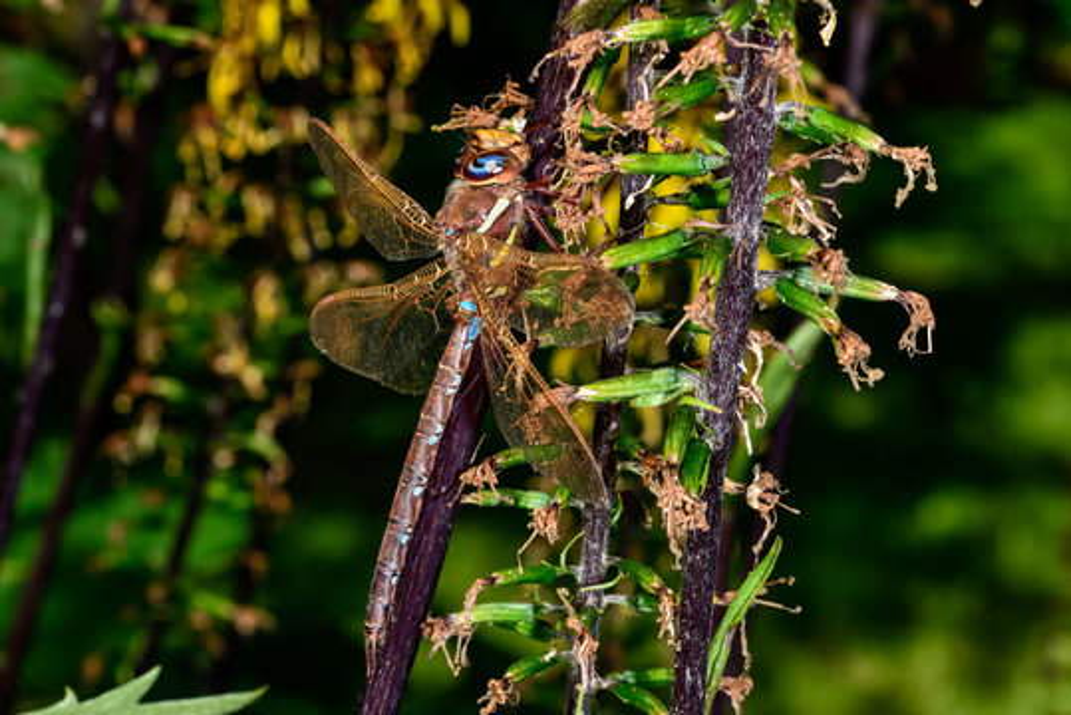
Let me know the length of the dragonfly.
79 millimetres
